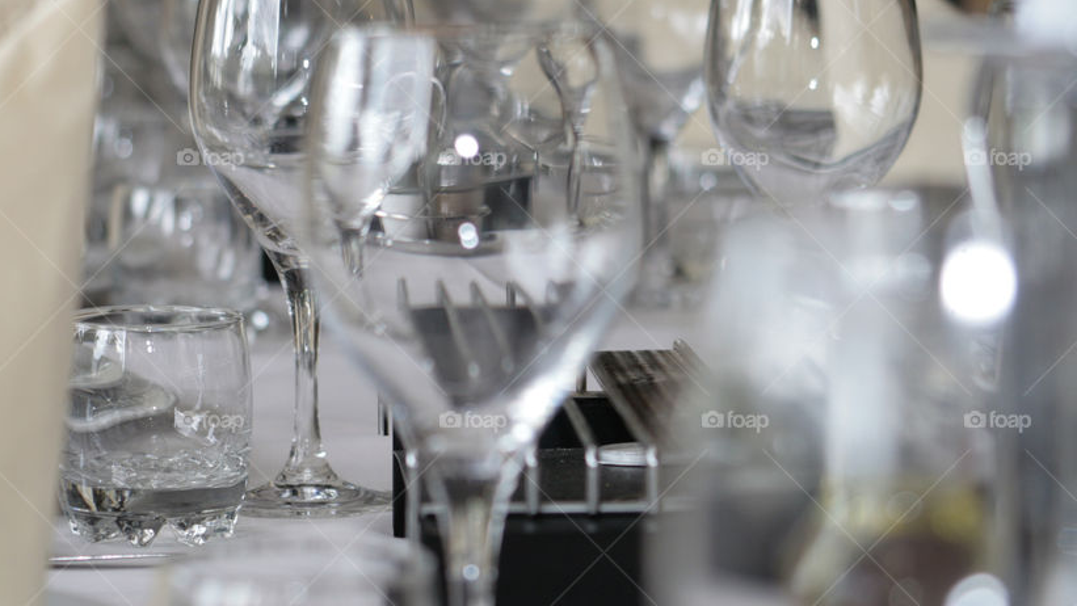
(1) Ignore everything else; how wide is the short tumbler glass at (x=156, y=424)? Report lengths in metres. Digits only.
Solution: 0.062
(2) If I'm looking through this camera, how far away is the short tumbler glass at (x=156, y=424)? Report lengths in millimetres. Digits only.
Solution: 865
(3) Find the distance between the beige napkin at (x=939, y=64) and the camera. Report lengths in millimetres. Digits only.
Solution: 1406
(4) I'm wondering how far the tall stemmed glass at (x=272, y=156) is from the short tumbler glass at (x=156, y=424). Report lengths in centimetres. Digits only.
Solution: 10.3
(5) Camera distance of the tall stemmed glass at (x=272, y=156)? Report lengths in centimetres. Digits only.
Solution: 89.5
